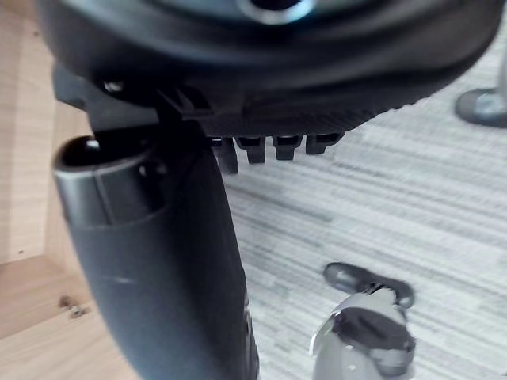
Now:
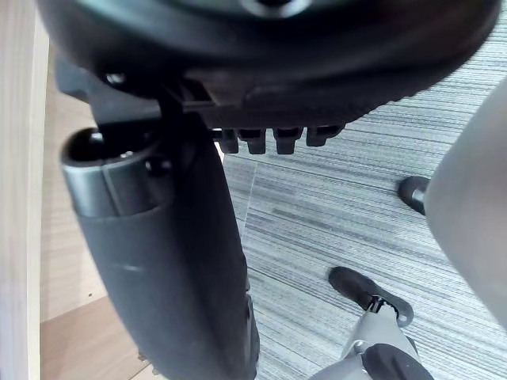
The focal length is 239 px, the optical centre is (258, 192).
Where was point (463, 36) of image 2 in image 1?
on the gripper
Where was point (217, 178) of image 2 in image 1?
on the gripper
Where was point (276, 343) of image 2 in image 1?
hidden
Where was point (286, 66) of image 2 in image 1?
on the gripper
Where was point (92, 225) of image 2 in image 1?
on the gripper
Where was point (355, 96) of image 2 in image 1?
on the gripper
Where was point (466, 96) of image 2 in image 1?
hidden
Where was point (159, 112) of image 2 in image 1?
on the gripper
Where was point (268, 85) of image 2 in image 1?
on the gripper
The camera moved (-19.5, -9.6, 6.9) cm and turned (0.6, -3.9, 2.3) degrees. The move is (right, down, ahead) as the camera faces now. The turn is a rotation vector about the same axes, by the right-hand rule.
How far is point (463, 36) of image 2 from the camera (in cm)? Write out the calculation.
In image 1: it moves with the camera, so can't triangulate
Depth by eye ≈ 4.5 cm
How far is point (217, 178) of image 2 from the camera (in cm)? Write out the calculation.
In image 1: it moves with the camera, so can't triangulate
Depth by eye ≈ 6.8 cm
